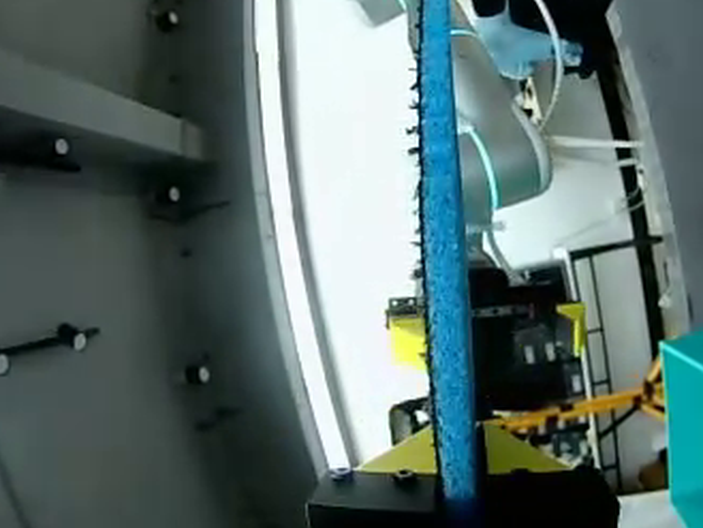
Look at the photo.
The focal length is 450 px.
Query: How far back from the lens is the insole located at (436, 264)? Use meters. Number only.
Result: 0.08
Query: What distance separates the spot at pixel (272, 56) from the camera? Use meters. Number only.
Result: 3.12
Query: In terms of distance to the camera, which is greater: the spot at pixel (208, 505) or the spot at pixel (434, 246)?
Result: spot at pixel (208, 505)
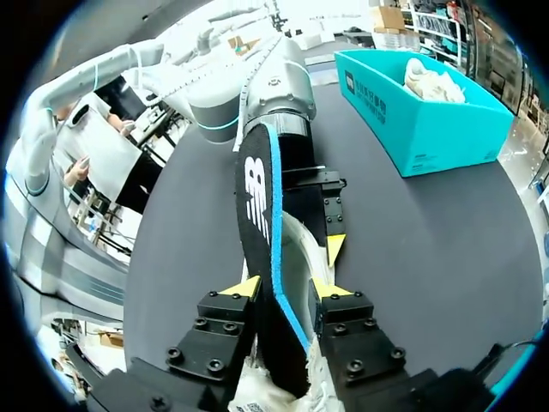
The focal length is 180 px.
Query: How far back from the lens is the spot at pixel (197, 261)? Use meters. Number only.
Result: 0.28
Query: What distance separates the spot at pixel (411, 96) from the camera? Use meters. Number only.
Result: 0.14
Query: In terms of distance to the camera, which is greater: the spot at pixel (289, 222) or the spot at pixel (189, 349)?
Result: spot at pixel (289, 222)
